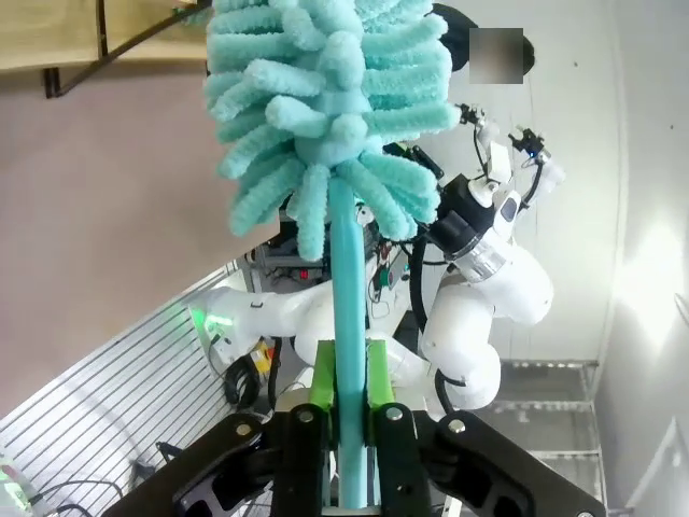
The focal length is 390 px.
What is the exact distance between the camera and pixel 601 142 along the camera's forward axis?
2.596 m

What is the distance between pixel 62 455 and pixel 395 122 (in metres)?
0.851

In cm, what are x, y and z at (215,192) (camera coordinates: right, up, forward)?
(-29.5, 16.3, 83.8)

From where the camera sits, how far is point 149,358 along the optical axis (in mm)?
820

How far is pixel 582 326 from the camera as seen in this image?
10.754ft

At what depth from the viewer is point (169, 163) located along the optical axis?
0.702 meters

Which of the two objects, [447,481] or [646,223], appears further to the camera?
[646,223]

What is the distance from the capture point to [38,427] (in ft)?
1.723

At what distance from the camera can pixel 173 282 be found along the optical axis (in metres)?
0.726

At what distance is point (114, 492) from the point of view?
664 mm

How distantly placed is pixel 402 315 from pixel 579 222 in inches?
71.73

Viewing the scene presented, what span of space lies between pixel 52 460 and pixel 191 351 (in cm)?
47.3

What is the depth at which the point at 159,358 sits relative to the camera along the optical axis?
0.849 metres

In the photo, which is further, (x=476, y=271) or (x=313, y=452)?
(x=476, y=271)

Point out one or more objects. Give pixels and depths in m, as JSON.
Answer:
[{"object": "teal duster", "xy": [324, 97], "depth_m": 0.102}]

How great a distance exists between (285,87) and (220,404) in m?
1.108

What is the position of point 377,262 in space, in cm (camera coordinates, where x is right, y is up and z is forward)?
(16.9, 1.4, 215.3)

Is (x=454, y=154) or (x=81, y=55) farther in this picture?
(x=454, y=154)
